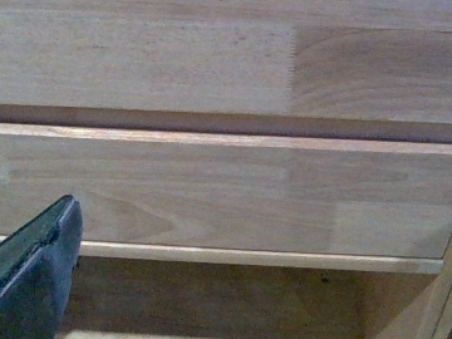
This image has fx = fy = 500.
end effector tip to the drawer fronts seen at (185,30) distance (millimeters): 297
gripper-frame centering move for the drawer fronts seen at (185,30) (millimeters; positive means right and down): (-46, 67)
